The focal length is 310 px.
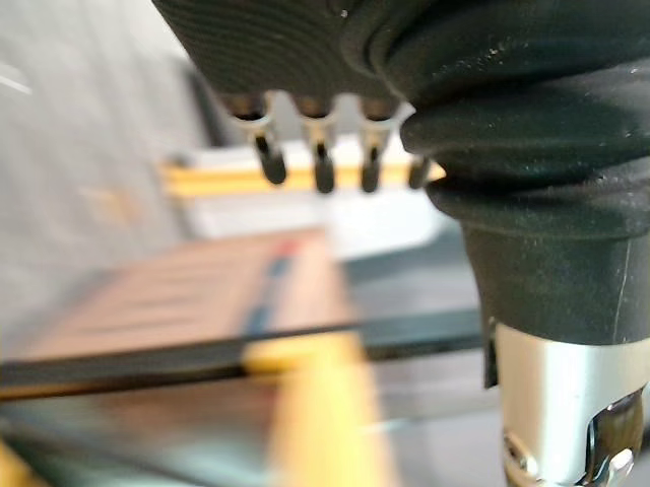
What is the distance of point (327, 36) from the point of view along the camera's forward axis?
93 millimetres

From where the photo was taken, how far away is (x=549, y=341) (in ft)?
0.274

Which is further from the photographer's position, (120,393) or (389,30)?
(120,393)

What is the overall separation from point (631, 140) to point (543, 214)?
22 millimetres

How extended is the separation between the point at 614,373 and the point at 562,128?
0.220 feet

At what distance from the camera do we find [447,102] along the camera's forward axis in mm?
68

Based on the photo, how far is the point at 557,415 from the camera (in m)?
0.091

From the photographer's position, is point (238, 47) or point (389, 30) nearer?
point (389, 30)

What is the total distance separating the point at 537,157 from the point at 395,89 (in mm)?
38

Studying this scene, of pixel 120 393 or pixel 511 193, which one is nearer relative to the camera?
pixel 511 193

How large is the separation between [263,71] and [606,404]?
0.148 metres

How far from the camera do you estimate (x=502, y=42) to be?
0.054 metres

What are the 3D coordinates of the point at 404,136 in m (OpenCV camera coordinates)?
(0.019, -0.031, 0.083)

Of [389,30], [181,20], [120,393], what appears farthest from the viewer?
[120,393]

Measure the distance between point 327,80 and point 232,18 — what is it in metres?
0.035

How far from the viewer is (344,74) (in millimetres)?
108

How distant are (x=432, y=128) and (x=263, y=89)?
76 millimetres

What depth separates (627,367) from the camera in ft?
0.265

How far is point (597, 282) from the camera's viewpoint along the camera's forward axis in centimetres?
7.1

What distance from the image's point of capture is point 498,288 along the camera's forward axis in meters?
0.089

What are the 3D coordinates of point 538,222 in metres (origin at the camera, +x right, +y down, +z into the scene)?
(0.054, -0.008, 0.081)

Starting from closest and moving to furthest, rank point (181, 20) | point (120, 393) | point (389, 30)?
point (389, 30) < point (181, 20) < point (120, 393)

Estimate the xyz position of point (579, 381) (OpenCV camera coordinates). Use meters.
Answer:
(0.067, 0.036, 0.084)
